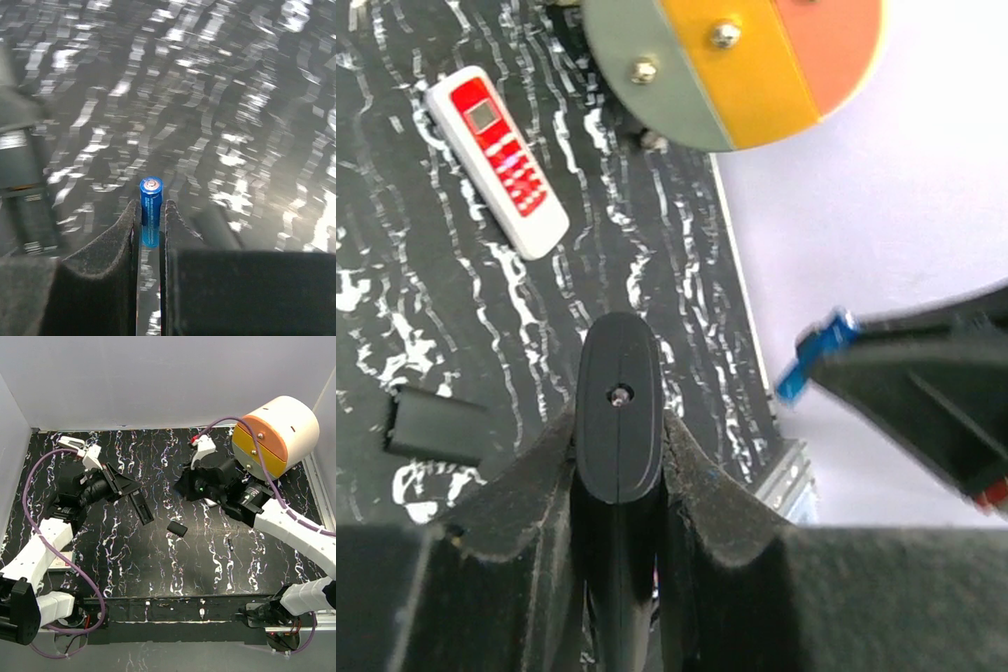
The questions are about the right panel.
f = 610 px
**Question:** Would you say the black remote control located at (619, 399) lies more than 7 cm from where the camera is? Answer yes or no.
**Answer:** Yes

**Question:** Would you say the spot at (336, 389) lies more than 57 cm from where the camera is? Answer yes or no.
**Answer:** No

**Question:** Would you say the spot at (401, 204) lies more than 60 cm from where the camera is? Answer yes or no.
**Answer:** No

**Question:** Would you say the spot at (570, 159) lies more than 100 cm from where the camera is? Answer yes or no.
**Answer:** No

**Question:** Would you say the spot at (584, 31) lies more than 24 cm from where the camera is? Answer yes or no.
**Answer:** Yes

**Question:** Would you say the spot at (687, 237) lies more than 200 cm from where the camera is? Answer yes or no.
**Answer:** No

